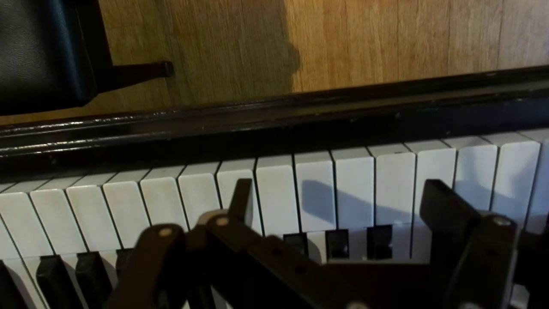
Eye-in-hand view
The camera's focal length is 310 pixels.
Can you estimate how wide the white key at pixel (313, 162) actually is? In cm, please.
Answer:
2.2 centimetres
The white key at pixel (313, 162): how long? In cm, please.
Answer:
5.0 centimetres
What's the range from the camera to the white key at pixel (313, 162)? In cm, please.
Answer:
18.5 centimetres
